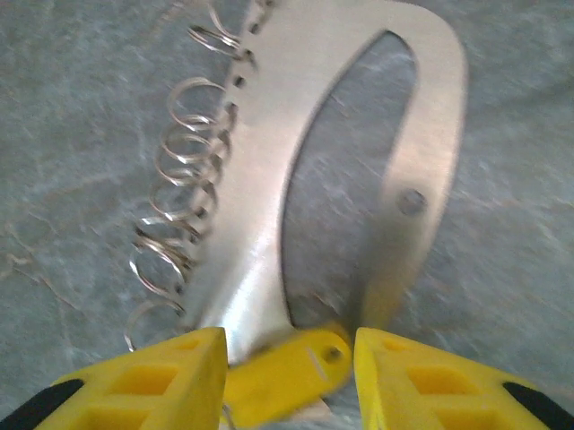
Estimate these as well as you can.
**What's the camera's distance to pixel (134,339) (mm)? No need to be exact.**
The distance from the camera to pixel (134,339) is 143 millimetres.

**What's the camera's distance to pixel (511,107) (mm)? No need to be exact.**
The distance from the camera to pixel (511,107) is 105 millimetres.

**What's the camera's distance to pixel (436,232) (mm)? No need to be exact.**
The distance from the camera to pixel (436,232) is 110 millimetres.

**What's the camera's distance to pixel (30,246) (mm)? No need to be exact.**
The distance from the camera to pixel (30,246) is 160 millimetres.

**What's the camera's distance to pixel (44,383) (mm)? No need to be exact.**
The distance from the camera to pixel (44,383) is 157 millimetres.

